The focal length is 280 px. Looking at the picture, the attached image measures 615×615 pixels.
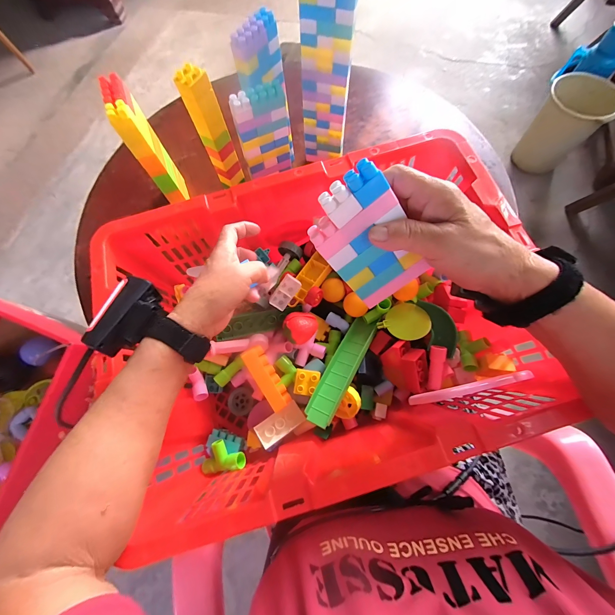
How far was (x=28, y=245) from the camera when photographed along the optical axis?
3.769 feet

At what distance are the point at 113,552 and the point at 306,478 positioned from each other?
0.492ft

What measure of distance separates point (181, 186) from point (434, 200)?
19.07 inches

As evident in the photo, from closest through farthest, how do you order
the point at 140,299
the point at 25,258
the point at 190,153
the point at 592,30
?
the point at 140,299 → the point at 190,153 → the point at 25,258 → the point at 592,30

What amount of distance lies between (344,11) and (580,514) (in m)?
0.670

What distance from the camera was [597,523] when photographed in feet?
1.045

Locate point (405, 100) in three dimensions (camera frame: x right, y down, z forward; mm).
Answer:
(208, -440, 587)

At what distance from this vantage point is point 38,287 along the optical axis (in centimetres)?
108.3

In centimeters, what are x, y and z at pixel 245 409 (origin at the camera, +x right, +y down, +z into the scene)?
(-9.1, 14.8, 40.1)

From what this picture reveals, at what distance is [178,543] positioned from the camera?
0.227 m

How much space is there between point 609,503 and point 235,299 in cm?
48.2

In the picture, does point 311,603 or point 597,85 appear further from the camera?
point 597,85

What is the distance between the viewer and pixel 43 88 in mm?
1363

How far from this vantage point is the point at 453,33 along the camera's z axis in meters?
1.419

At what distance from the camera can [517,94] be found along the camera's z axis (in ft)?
3.979

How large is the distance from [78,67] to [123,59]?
23.3cm

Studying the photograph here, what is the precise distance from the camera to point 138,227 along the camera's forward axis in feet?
1.124

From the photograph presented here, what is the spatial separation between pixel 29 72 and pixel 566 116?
2381 mm

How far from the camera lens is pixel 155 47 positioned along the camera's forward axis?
1462 mm

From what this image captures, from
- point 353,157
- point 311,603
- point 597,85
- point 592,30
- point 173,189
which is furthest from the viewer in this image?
point 592,30

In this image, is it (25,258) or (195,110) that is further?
(25,258)

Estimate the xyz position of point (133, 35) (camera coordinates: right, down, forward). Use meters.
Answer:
(-0.924, -1.441, 1.461)

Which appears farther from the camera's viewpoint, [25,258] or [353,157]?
[25,258]
